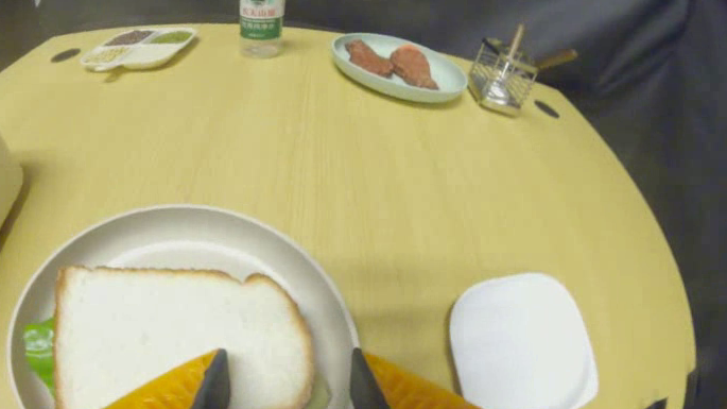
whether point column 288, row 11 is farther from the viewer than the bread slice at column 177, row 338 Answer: yes
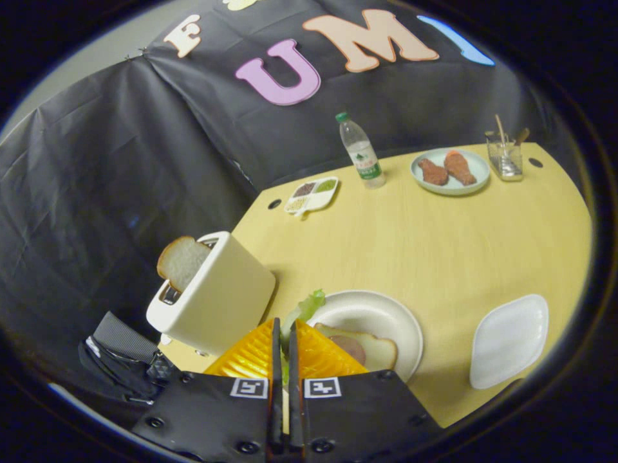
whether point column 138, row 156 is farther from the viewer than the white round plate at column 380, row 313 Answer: yes
